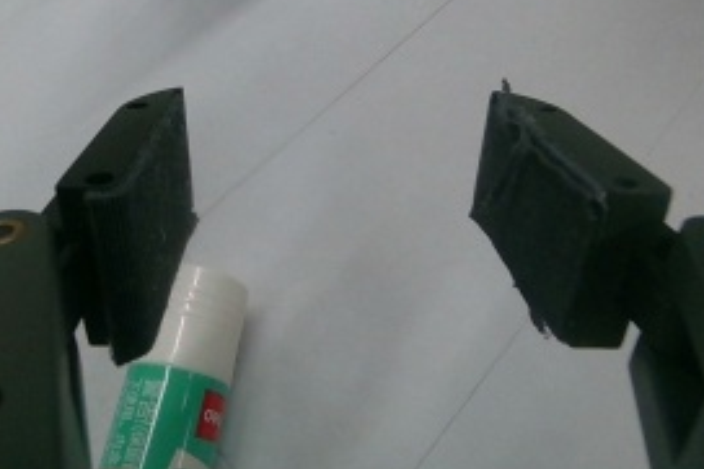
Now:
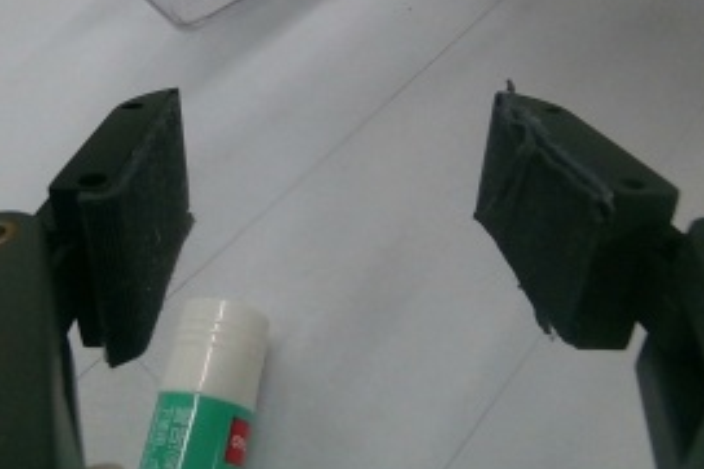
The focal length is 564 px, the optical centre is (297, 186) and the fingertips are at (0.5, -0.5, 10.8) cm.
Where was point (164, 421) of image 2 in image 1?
[132, 394]
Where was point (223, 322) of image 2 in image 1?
[199, 291]
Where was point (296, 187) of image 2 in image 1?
[280, 152]
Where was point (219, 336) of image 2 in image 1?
[194, 305]
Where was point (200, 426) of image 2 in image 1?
[171, 400]
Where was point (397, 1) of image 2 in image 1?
out of view
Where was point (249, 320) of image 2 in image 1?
[227, 288]
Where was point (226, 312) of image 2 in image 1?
[201, 280]
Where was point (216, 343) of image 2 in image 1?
[190, 312]
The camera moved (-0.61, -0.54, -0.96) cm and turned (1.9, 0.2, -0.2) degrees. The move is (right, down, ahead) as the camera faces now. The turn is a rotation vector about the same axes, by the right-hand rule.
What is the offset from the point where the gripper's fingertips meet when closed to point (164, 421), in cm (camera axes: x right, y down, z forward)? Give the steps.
Match in image 1: (132, 394)
Lens distortion: small
With the camera's turn undone = (132, 394) rotated by (-1.9, -0.2, 0.2) degrees = (127, 415)
Parallax in x = 127 - 164 = -37 px
Pixels from centre = 127 - 297 = -170 px
Depth = (focal length · move right - pixels from centre · move ahead) / parallax = (564 · (-0.61) - (-170) · (-0.96)) / (-37) = (-344.04 - 163.2) / (-37) = -507.24 / (-37) = 13.7 cm
Right of the camera = (x - centre x) · depth / focal length = (164 - 297) · 13.7 / 564 = -3.2 cm
Down from the camera = (y - centre y) · depth / focal length = (421 - 186) · 13.7 / 564 = 5.7 cm
Offset = (right, down, depth) - fingertips = (-3.2, 5.7, 13.7) - (0.5, -0.5, 10.8) = (-3.7, 6.2, 2.9) cm
If I closed now, would that point be between the fingertips? no
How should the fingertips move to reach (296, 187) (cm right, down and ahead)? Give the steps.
Match in image 1: (280, 152)
Lens distortion: small
With the camera's turn undone = (280, 152) rotated by (-1.9, -0.2, 0.2) degrees = (278, 171)
Parallax in x = 278 - 296 = -18 px
Pixels from centre = 278 - 297 = -19 px
Depth = (focal length · move right - pixels from centre · move ahead) / parallax = (564 · (-0.61) - (-19) · (-0.96)) / (-18) = (-344.04 - 18.24) / (-18) = -362.28 / (-18) = 20.1 cm
Right of the camera = (x - centre x) · depth / focal length = (296 - 297) · 20.1 / 564 = 0.0 cm
Down from the camera = (y - centre y) · depth / focal length = (187 - 186) · 20.1 / 564 = 0.0 cm
Offset = (right, down, depth) - fingertips = (0.0, 0.0, 20.1) - (0.5, -0.5, 10.8) = (-0.5, 0.5, 9.3) cm
If I closed now, would that point be between the fingertips? no
